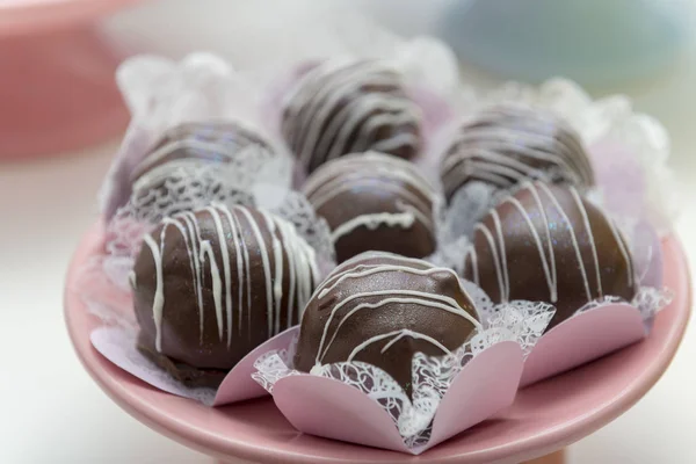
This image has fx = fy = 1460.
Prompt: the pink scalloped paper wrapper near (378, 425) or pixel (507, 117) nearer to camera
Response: pink scalloped paper wrapper near (378, 425)

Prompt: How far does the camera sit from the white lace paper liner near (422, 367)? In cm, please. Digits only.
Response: 27.3

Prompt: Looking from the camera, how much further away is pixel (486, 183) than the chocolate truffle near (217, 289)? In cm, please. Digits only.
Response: 5.0

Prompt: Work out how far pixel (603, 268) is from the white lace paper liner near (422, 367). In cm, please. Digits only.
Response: 5.3

